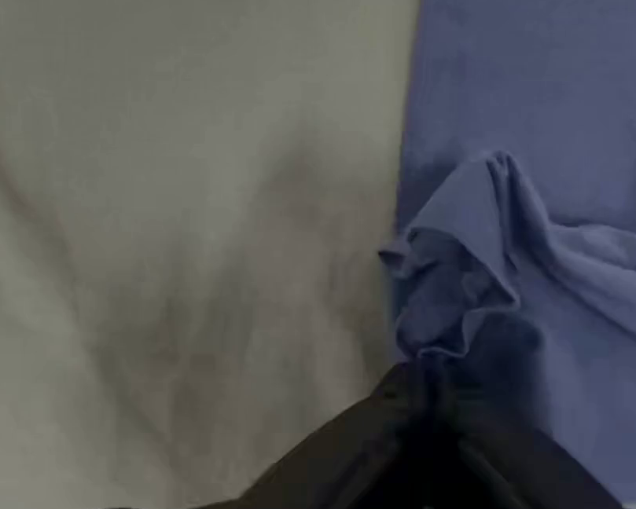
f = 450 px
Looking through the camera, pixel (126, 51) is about 17.4 cm away.
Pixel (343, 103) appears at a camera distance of 16.5 cm.
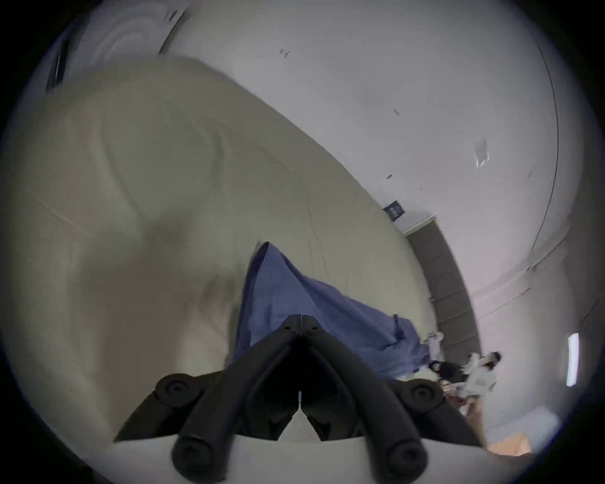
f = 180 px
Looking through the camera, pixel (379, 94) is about 66.0 cm away.
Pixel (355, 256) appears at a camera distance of 46.2 cm.
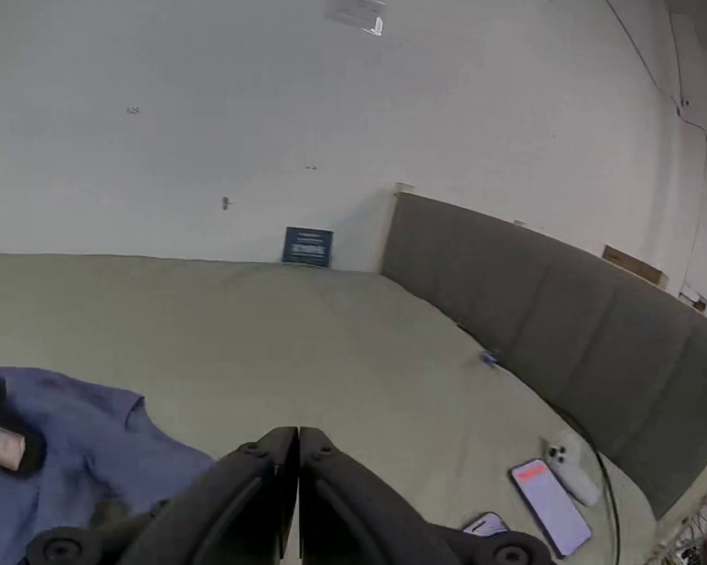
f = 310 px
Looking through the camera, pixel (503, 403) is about 48.4 cm away.
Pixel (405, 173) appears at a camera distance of 116.1 cm.
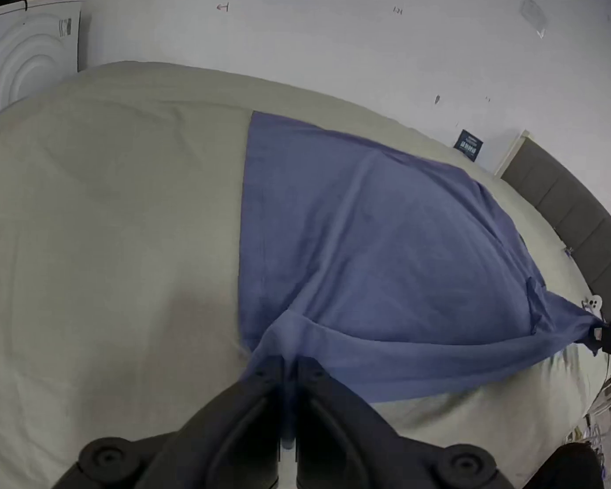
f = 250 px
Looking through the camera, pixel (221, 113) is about 37.7 cm away.
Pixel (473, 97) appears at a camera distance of 89.9 cm.
